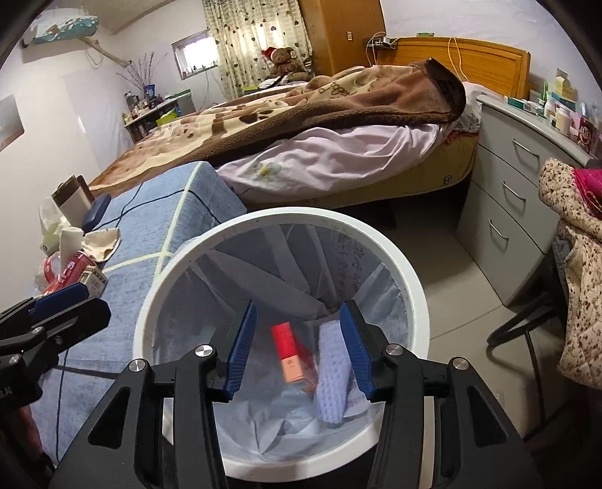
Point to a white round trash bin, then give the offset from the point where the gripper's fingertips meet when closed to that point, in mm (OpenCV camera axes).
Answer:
[263, 221], offset (-35, -65, 112)

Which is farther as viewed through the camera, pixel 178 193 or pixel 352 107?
pixel 352 107

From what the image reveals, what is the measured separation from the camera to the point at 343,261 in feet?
0.782

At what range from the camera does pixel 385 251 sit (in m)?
0.175

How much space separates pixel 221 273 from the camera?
25.1 cm

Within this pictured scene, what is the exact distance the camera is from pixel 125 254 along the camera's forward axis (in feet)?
0.858

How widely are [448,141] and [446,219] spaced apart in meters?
0.419

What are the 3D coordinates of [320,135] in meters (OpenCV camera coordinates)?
(0.064, -0.288, 0.534)

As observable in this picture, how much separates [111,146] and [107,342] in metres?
2.379

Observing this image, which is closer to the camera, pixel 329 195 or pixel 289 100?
pixel 329 195

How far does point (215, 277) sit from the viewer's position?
0.246 metres

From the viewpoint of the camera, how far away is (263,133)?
20.91 inches

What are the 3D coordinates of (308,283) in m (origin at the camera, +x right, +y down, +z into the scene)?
(0.017, 0.043, 0.291)

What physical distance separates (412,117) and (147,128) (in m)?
2.598

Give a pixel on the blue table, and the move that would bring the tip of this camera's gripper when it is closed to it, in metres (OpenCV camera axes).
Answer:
(150, 218), offset (-0.228, -0.085, 0.182)

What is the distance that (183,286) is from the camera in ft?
0.705

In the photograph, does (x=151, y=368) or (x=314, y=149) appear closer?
(x=151, y=368)

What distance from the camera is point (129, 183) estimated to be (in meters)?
0.637

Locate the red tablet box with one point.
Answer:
(289, 351)

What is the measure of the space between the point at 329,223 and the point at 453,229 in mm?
852
